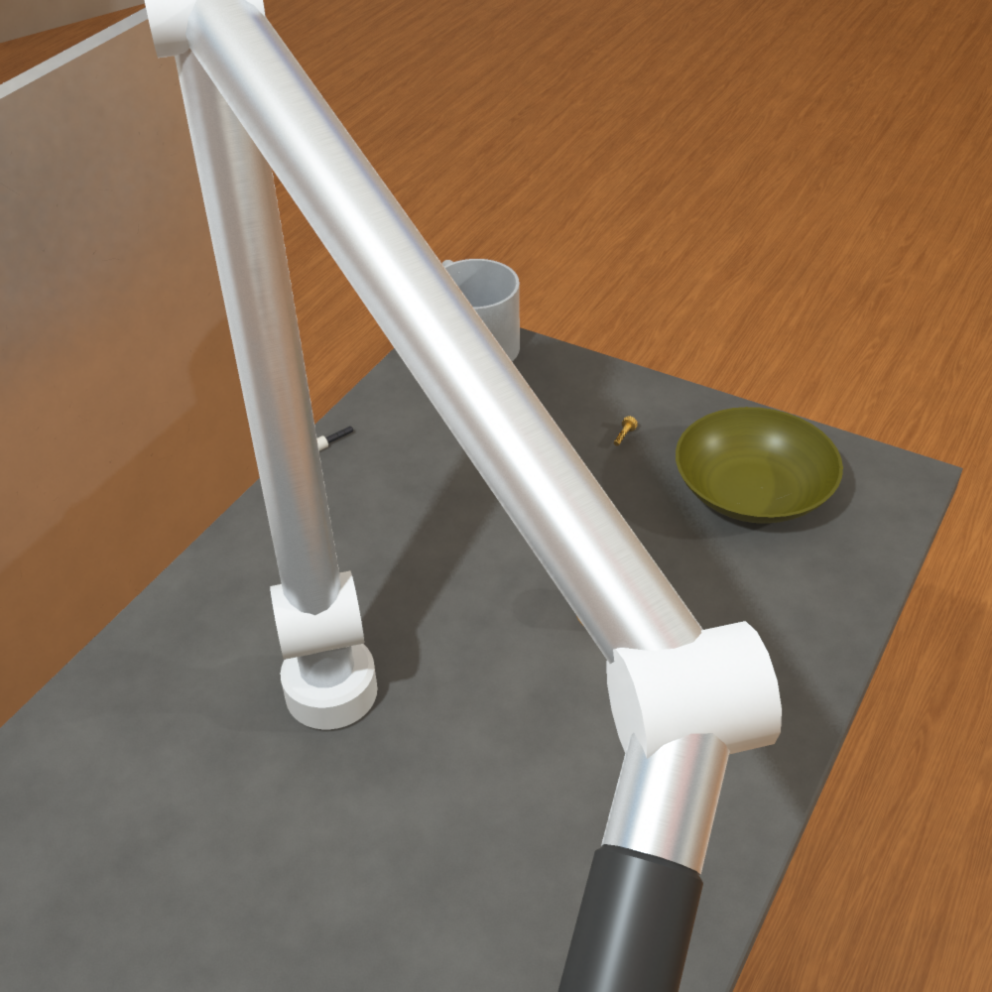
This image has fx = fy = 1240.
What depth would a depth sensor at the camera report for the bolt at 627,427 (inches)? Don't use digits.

forty-six inches

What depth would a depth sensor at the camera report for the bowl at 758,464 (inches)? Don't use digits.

forty-five inches

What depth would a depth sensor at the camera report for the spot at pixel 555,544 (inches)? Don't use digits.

twenty-one inches

